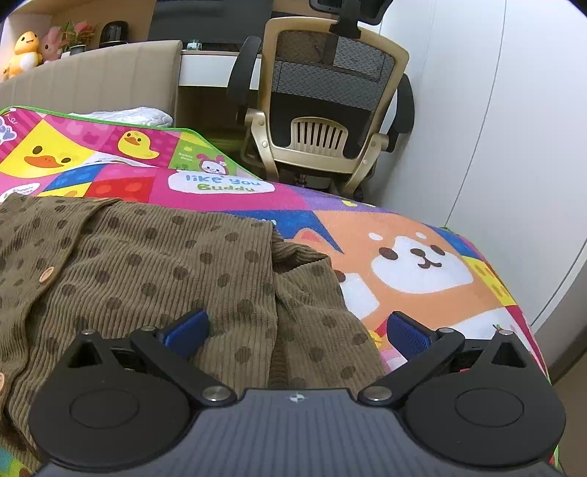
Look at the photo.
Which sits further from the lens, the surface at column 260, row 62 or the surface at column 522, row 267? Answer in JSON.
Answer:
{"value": "surface at column 260, row 62"}
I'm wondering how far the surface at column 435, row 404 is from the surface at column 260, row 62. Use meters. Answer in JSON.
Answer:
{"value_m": 0.922}
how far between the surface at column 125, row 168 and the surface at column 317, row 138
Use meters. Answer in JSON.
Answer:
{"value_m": 0.653}
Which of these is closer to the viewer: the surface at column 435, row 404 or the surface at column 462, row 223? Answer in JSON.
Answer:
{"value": "surface at column 435, row 404"}
